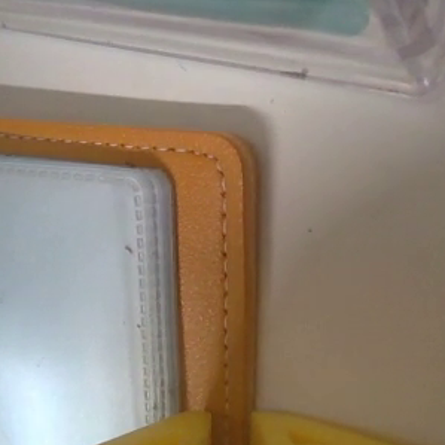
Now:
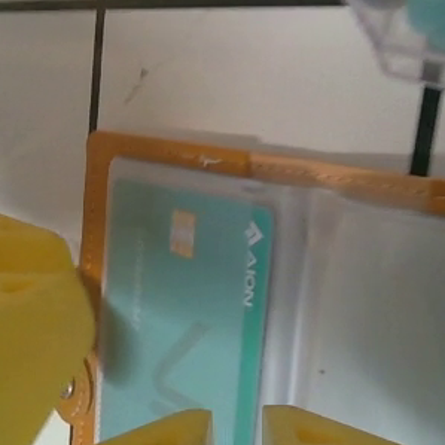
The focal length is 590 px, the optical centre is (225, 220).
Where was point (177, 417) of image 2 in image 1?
on the gripper
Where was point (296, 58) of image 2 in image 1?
out of view
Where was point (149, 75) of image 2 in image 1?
out of view
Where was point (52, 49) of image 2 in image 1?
out of view
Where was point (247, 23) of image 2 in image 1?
out of view
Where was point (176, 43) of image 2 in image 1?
out of view
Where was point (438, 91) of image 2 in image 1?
out of view
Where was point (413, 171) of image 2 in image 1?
out of view
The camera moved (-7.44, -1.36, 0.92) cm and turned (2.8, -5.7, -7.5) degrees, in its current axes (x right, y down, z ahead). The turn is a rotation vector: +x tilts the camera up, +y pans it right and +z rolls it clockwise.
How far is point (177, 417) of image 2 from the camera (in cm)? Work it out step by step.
Same point in image 1: it moves with the camera, so can't triangulate
Depth ~ 8.5 cm
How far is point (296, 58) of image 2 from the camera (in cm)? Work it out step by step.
Same point in image 1: out of view, so can't triangulate
Depth ~ 12.7 cm
